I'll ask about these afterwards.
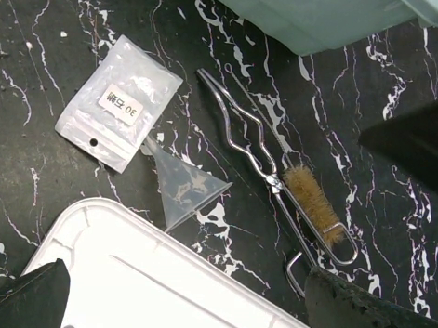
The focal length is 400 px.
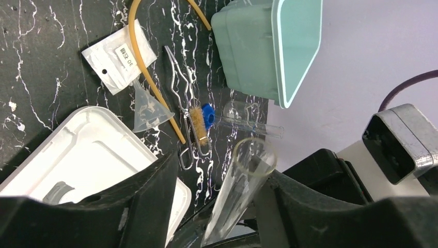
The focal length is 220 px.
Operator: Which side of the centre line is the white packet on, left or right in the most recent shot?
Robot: Left.
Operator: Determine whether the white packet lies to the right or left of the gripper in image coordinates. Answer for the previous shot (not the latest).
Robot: Left.
